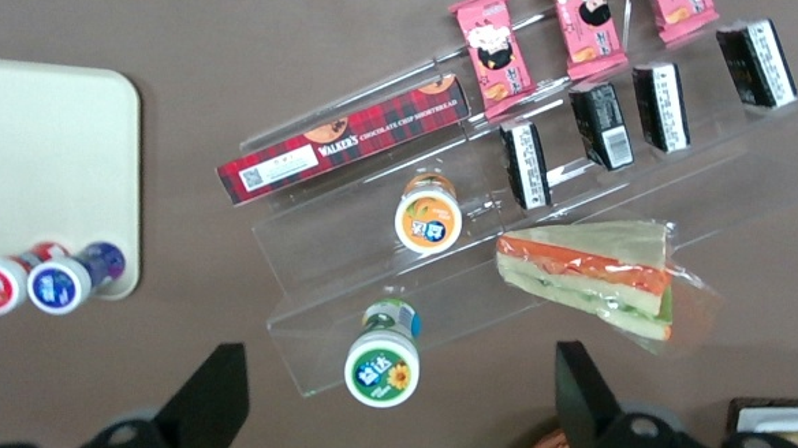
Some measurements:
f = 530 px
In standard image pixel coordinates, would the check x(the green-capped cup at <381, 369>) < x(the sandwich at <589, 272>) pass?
yes

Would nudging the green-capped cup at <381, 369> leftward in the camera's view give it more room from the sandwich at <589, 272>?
yes

